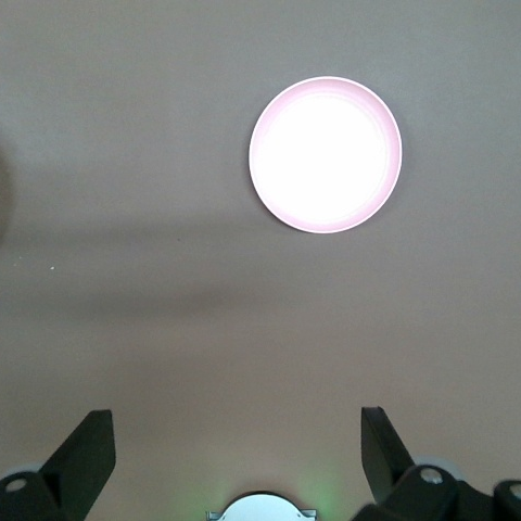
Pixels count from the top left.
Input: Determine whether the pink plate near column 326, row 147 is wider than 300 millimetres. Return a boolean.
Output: False
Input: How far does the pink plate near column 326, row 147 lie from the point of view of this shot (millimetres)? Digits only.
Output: 549
